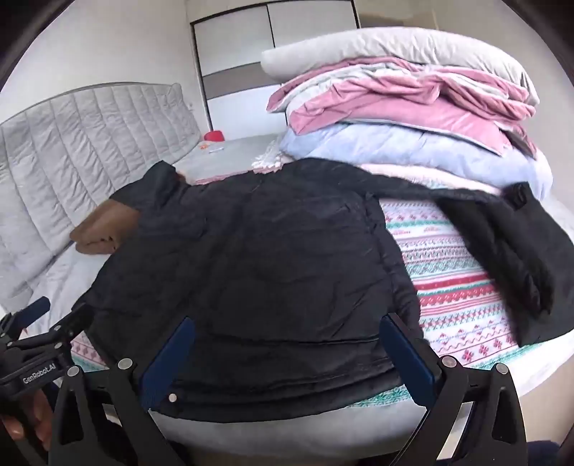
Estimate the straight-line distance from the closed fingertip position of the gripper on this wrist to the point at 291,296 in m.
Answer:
0.12

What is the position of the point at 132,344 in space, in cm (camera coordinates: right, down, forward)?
(-20.2, 12.2, 21.6)

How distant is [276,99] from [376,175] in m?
0.42

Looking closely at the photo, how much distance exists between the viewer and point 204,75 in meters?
1.65

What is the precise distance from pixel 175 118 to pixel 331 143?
1.26 metres

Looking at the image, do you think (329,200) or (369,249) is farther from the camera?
(329,200)

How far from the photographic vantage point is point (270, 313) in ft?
0.77

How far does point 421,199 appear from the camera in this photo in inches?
18.18

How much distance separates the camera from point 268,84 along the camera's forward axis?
1722mm

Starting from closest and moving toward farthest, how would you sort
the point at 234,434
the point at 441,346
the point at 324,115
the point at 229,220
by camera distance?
the point at 234,434 → the point at 441,346 → the point at 229,220 → the point at 324,115

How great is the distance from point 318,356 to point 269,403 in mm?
64

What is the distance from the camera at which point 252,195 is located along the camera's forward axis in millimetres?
468

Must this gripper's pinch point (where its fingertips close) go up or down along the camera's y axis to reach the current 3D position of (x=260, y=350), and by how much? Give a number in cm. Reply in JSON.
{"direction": "down", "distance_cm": 6.1}

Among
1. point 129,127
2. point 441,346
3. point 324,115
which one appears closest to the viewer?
point 441,346

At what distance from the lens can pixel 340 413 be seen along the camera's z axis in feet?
0.54

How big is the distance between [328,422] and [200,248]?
1.027 ft

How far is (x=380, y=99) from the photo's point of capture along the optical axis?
1.509ft

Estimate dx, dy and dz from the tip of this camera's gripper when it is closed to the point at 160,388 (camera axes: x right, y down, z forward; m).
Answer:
(-0.052, 0.018, -0.065)

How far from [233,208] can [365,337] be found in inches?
13.99

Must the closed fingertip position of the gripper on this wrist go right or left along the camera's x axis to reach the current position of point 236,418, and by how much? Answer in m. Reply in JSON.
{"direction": "left", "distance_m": 0.049}

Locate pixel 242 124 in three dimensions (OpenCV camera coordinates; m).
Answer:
(-0.477, -1.304, 2.004)

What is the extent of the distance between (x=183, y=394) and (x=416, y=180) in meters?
0.68

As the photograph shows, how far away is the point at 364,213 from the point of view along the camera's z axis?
0.39 metres

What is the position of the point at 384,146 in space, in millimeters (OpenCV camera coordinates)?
(265, -286, 520)

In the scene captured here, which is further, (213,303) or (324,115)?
(324,115)

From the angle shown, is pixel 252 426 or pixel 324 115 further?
pixel 324 115

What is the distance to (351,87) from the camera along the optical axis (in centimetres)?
46.3
